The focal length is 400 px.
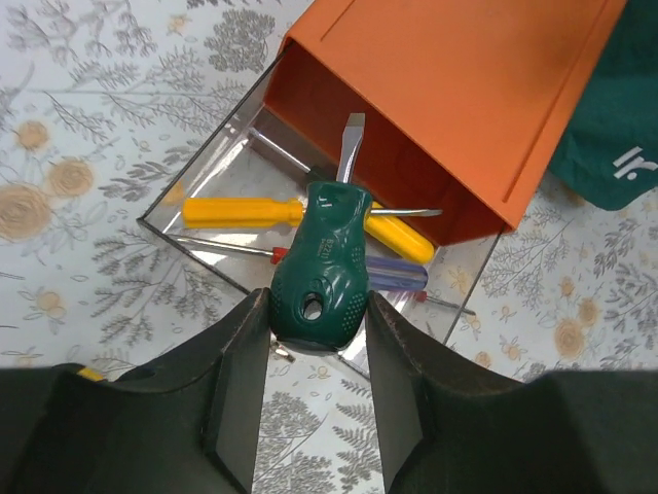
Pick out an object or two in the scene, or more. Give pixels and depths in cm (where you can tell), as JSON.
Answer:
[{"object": "orange box", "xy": [452, 93], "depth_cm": 22.6}, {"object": "clear box", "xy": [195, 190]}]

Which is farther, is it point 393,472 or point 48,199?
point 48,199

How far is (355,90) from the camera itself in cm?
20.3

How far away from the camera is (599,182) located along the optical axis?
35.1 centimetres

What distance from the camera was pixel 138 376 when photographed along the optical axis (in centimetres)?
7.1

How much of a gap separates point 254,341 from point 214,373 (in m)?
0.03

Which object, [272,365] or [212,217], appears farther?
[272,365]

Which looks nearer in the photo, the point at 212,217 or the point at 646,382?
the point at 646,382

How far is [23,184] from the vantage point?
0.28m

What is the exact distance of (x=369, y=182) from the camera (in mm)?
277

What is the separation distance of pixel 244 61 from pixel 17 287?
244mm

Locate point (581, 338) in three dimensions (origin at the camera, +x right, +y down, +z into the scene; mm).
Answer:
(278, 93, 426)

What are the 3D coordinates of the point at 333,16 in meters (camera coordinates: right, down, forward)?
(0.006, -0.119, 0.204)

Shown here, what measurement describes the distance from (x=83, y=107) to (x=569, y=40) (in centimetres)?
34.4

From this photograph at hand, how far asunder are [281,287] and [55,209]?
0.23 m

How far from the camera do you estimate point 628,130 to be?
329 millimetres

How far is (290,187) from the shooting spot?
29.6 centimetres

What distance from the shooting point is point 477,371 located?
0.08 meters
